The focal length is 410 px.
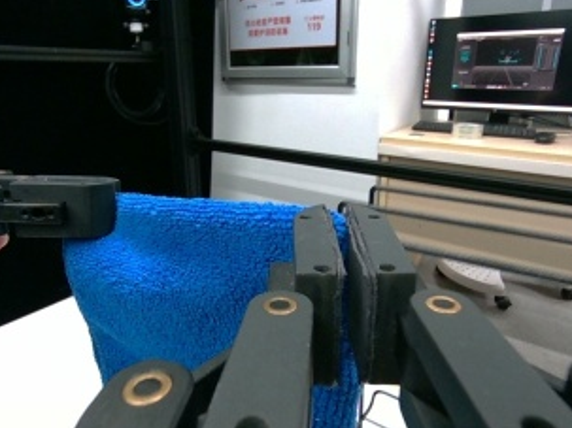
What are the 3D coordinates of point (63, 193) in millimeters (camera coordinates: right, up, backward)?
(-94, 9, -176)

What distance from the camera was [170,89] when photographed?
1575 mm

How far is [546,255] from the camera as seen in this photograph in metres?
1.274

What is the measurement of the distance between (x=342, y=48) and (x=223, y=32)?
1.889 ft

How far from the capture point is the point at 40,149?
55.19 inches

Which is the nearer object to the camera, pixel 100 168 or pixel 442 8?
pixel 100 168

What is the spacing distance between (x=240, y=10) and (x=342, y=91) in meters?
0.568

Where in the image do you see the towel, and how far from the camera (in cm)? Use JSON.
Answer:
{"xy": [193, 270], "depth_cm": 15.6}

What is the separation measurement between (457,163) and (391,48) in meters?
0.496

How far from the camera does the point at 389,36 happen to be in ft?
4.740

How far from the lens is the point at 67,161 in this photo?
4.843ft

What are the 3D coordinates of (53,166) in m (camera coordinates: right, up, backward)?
(-0.803, 0.164, -1.443)

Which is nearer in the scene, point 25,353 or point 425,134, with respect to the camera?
point 25,353

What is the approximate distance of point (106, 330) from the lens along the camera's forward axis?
0.617 ft

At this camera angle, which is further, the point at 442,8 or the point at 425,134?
the point at 442,8

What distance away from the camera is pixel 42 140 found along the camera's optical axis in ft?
4.587

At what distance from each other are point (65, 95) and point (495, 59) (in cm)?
158.3

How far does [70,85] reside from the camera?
1.423 meters
